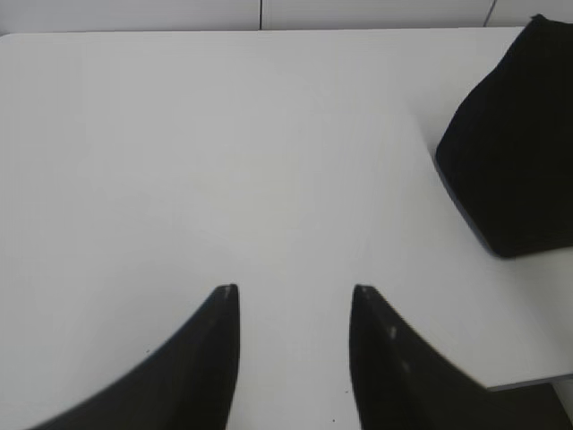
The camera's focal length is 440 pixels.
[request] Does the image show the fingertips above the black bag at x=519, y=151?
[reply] no
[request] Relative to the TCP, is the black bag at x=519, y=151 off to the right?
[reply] yes
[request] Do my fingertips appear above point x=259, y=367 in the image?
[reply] yes
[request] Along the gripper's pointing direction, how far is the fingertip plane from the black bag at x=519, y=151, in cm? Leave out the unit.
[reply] 26.2
